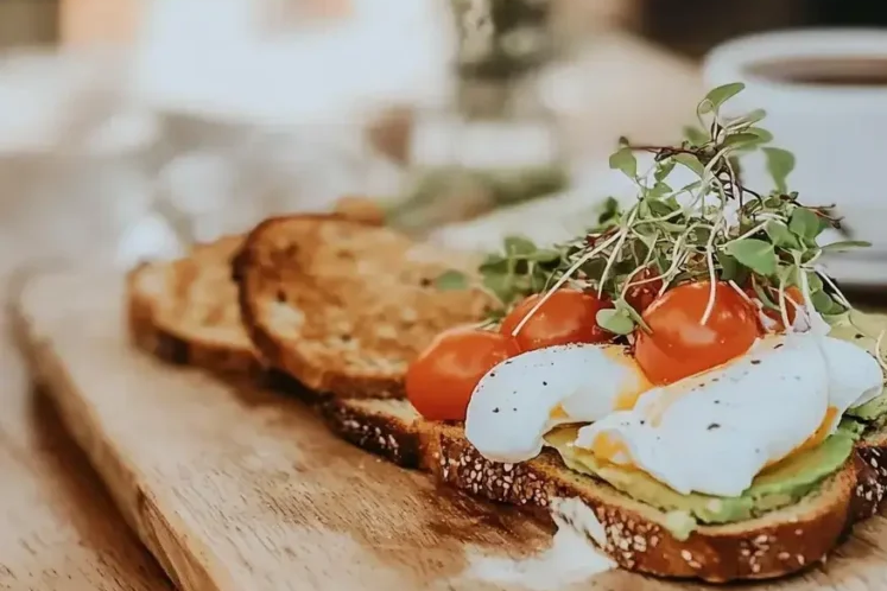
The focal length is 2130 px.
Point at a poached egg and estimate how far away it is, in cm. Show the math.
Pixel: (680, 412)
Edge pixels: (469, 415), (881, 386)
Size in pixels = √((881 − 469)² + (415 − 386)²) = 413 px
Physical size ≈ 9.5 cm
Distance from the camera = focal length × physical size ÷ size in pixels = 2130 × 9.5 ÷ 413 = 49.0 cm
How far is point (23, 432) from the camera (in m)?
0.60
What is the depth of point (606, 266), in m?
0.53
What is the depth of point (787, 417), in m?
0.48
